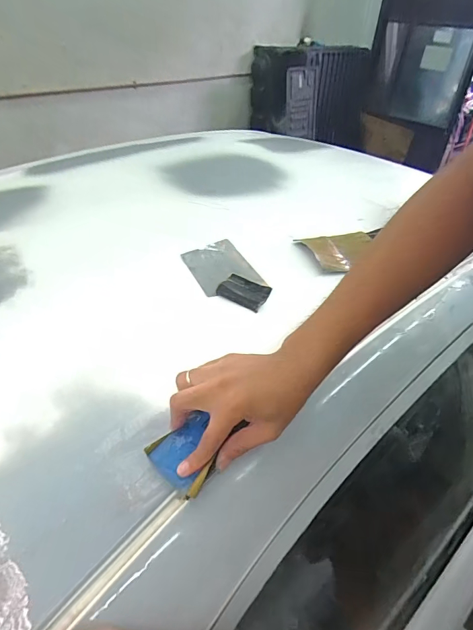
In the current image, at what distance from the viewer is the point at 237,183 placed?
38.88 inches

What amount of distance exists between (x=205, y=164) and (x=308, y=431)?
0.749 metres

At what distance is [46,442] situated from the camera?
1.333 ft

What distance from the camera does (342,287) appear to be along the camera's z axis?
0.382 m

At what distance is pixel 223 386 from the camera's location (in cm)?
36.1

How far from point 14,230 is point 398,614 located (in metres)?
0.899

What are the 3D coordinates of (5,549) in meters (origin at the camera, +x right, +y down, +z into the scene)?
(-0.213, 0.216, 0.351)

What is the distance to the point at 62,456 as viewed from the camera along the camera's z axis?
39.6 cm

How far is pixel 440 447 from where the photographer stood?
709 millimetres

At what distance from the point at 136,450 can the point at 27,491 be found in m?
0.109

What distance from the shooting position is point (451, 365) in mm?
577

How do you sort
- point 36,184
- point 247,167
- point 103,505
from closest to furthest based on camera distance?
point 103,505
point 36,184
point 247,167

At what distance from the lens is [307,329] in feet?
1.254

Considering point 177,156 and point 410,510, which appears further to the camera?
point 177,156

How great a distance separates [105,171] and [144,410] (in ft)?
2.206

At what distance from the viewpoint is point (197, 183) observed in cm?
97.1

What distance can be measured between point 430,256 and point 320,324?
0.118 m

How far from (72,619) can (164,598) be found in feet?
0.257

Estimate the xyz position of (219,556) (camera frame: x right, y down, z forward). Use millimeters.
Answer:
(-17, 237, 375)

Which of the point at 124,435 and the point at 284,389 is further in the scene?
the point at 124,435

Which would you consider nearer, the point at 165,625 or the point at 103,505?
the point at 165,625

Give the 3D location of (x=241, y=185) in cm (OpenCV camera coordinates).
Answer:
(1.2, -33.7, 99.1)

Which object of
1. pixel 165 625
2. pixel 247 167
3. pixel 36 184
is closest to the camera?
pixel 165 625
